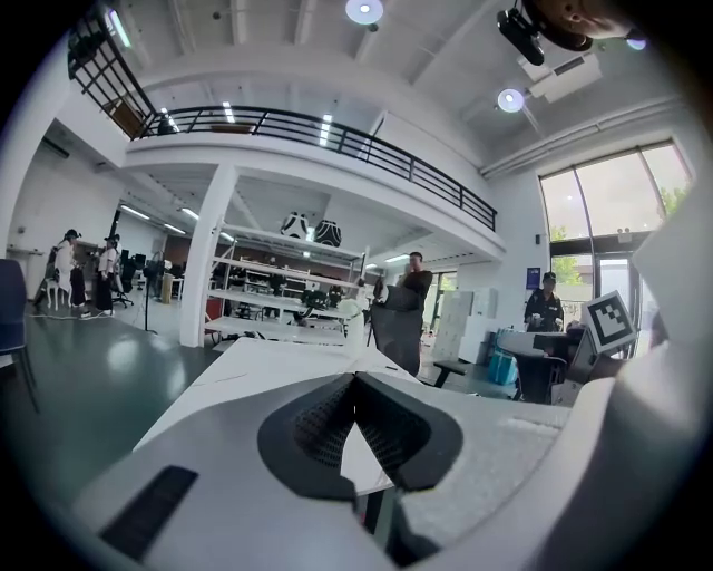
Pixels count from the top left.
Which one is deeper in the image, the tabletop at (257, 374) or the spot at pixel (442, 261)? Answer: spot at pixel (442, 261)
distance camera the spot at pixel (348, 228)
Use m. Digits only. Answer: 3.81
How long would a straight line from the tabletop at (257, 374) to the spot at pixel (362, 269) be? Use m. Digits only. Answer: 1.85
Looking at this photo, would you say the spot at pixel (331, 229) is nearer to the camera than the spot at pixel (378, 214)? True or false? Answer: True
